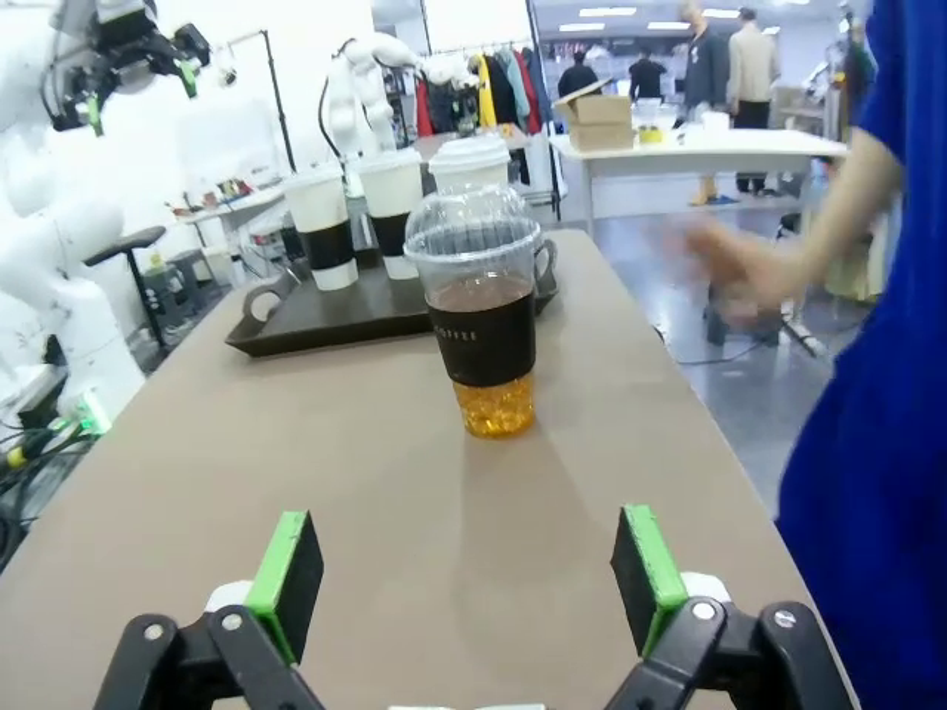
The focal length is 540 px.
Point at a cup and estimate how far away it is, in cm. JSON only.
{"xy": [314, 193], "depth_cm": 65.6}
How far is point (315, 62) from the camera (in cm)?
245.4
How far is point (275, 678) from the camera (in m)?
0.076
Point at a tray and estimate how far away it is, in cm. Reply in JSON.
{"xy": [287, 299], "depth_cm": 74.2}
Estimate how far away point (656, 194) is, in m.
4.431
